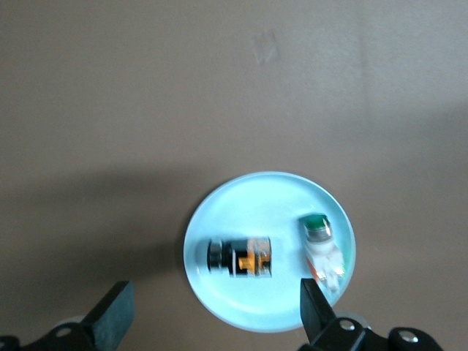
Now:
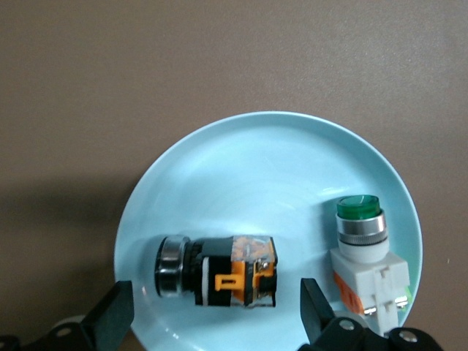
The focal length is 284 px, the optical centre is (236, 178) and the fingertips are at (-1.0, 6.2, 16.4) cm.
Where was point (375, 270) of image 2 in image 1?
[324, 257]
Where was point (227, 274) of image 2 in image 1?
[245, 260]
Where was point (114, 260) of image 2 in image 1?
[183, 252]
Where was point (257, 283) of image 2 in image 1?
[261, 265]
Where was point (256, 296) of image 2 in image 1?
[261, 272]
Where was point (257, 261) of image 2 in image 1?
[261, 253]
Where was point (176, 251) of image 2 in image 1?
[218, 248]
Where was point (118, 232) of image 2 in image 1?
[185, 239]
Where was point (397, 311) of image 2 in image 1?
[337, 278]
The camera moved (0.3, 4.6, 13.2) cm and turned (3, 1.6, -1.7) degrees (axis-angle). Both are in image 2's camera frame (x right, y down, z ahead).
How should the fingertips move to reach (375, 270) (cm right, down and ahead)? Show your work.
In image 1: (324, 257)
Lens distortion: small
With the camera's turn undone = (324, 257) rotated by (-3, -1.6, 1.7) degrees = (314, 275)
Shift in x = 314 - 375 = -61 px
Pixels from centre = 314 - 236 = 78 px
Depth = (focal length * move right - pixels from centre * move ahead) / shift = (284 * 0.3 - 78 * 13.2) / (-61) = (85.2 - 1029.6) / (-61) = -944.4 / (-61) = 15.5 cm
Right of the camera = (x - centre x) * depth / focal length = (375 - 236) * 15.5 / 284 = 7.6 cm
Down from the camera = (y - centre y) * depth / focal length = (270 - 178) * 15.5 / 284 = 5.0 cm
From the fingertips = (right, down, depth) - fingertips = (7.6, 5.0, 15.5) - (-1.0, 6.2, 16.4) = (8.6, -1.2, -0.9) cm
Between the fingers? no
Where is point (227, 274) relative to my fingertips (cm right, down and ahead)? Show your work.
In image 1: (245, 260)
Lens distortion: small
With the camera's turn undone = (245, 260) rotated by (-3, -1.6, 1.7) degrees = (234, 276)
Shift in x = 234 - 227 = 7 px, too small to triangulate
Depth by eye: about 15.1 cm
Right of the camera = (x - centre x) * depth / focal length = (227 - 236) * 15.1 / 284 = -0.5 cm
Down from the camera = (y - centre y) * depth / focal length = (274 - 178) * 15.1 / 284 = 5.1 cm
From the fingertips = (right, down, depth) - fingertips = (-0.5, 5.1, 15.1) - (-1.0, 6.2, 16.4) = (0.5, -1.1, -1.3) cm
Between the fingers? maybe
